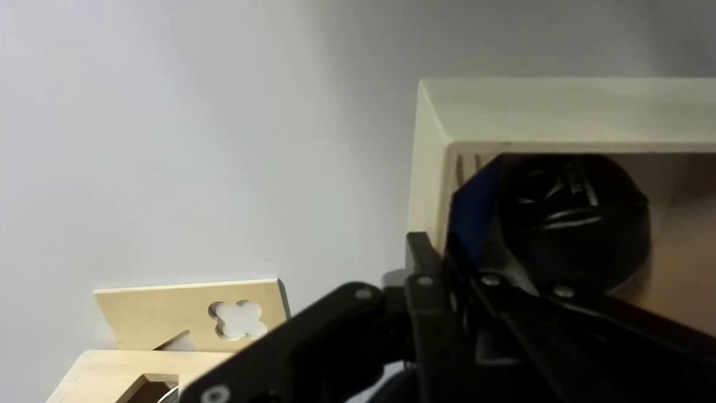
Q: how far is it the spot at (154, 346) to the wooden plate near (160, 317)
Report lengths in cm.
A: They're about 3.2 cm apart.
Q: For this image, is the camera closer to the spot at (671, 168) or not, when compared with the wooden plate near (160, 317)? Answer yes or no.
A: Yes
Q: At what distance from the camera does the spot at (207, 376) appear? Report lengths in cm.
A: Looks like 9.0 cm.
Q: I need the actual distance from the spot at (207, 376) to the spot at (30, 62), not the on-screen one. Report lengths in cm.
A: Just about 23.5 cm.
